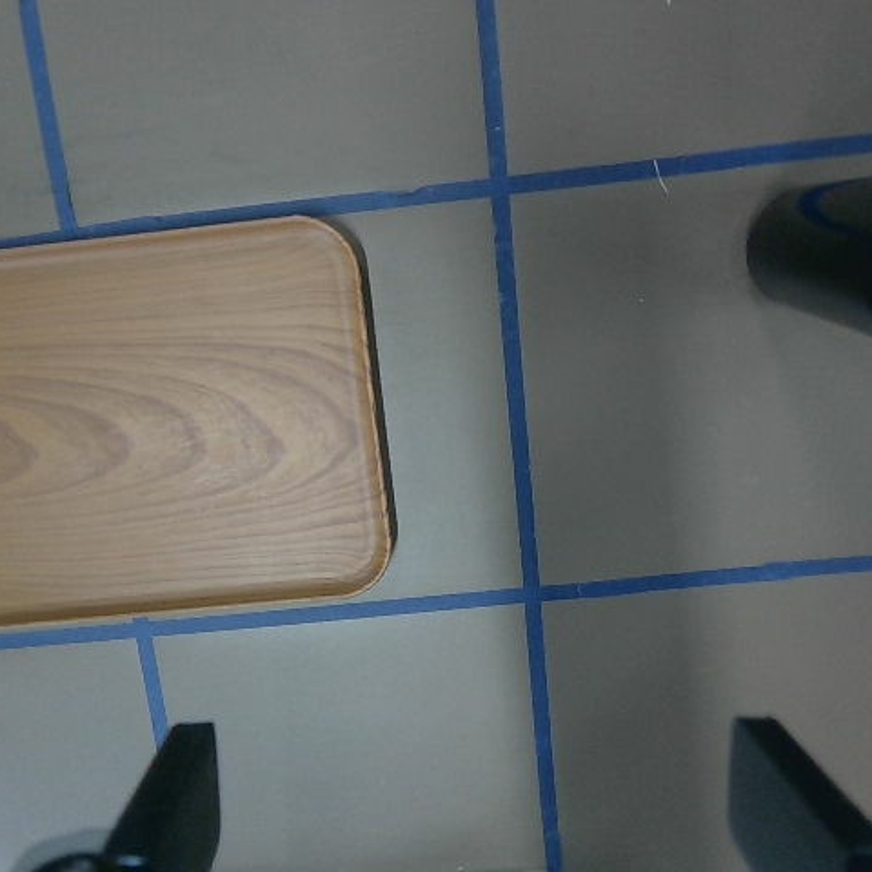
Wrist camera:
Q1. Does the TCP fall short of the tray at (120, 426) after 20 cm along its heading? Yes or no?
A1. yes

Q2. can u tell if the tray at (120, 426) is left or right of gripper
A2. left

